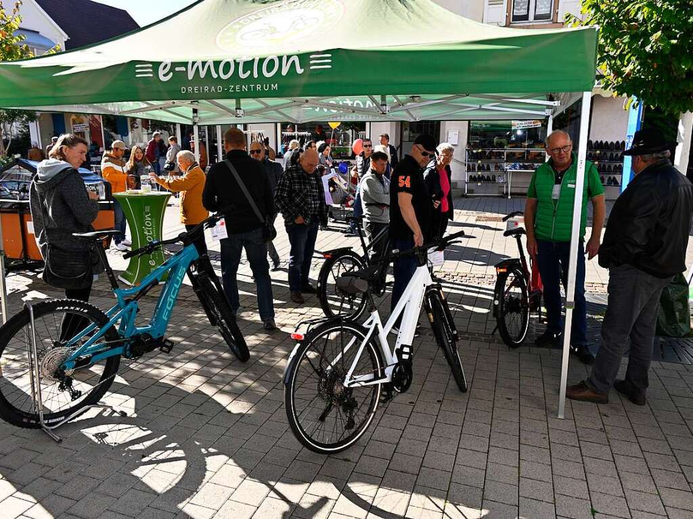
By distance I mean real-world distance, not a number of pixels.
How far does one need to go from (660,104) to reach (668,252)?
1.98m

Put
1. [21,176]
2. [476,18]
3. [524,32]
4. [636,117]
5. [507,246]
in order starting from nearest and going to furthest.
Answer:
[524,32], [21,176], [507,246], [636,117], [476,18]

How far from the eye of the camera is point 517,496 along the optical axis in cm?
301

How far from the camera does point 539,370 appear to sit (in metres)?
4.69

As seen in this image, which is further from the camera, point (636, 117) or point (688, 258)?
point (636, 117)

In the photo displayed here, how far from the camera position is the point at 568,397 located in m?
4.13

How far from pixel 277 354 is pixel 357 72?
2.61 meters

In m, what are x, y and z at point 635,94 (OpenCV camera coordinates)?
(2.74, -1.57, 5.05)

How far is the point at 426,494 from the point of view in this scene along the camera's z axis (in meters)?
3.01

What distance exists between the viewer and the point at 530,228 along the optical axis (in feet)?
16.2

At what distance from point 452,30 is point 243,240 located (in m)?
2.73

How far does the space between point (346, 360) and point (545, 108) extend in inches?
211

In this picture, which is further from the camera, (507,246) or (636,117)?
(636,117)

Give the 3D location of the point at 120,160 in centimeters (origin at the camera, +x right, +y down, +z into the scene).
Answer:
(-392, -171, 922)

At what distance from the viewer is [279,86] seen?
3893mm

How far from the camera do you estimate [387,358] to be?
3.55m

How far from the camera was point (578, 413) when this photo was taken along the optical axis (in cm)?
394

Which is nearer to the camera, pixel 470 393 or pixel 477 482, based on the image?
pixel 477 482

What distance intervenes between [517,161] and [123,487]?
1625 cm

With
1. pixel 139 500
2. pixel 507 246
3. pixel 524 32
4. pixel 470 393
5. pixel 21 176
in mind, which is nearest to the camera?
pixel 139 500

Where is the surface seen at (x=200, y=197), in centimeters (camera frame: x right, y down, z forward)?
(-184, -78, 673)

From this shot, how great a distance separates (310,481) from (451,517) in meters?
0.82

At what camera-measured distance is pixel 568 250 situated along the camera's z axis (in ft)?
15.8
